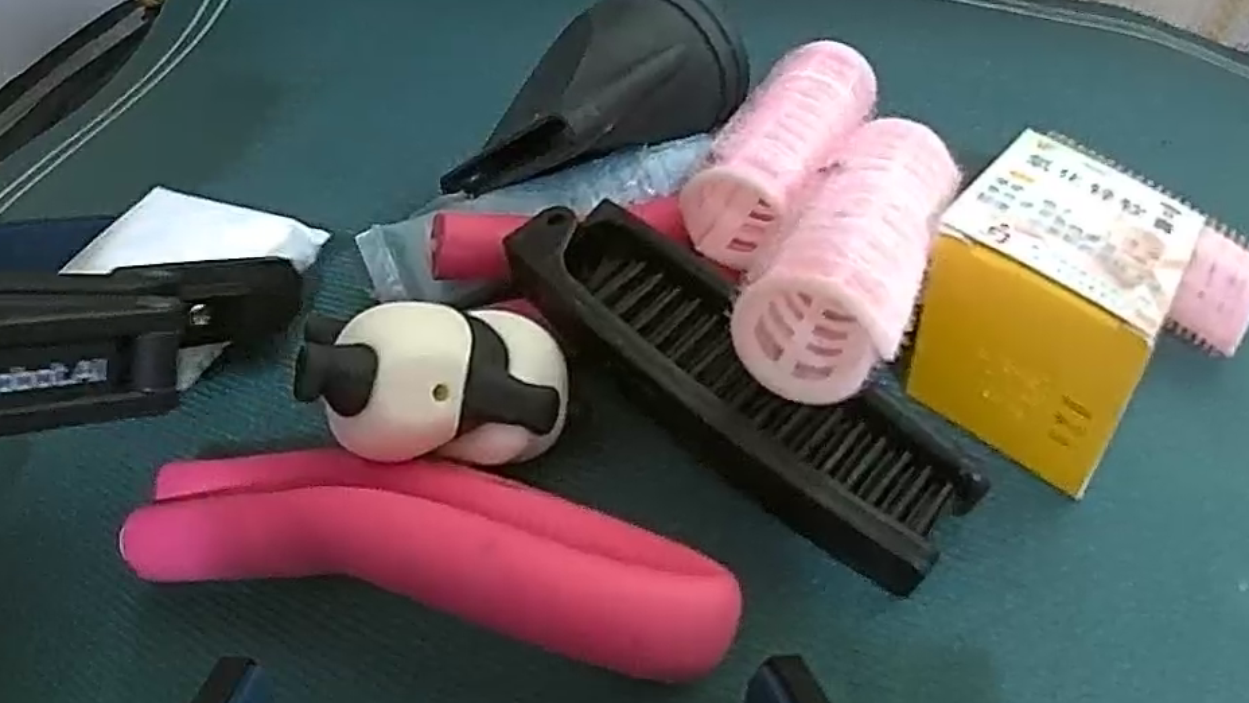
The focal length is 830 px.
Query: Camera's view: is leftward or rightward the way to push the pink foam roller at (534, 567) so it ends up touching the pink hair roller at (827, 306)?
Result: rightward
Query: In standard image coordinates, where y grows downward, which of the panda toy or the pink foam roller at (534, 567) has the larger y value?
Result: the pink foam roller
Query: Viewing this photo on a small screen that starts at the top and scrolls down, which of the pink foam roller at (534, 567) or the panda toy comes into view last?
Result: the pink foam roller
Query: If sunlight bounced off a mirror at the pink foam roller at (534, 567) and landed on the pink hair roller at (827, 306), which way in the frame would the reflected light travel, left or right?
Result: right
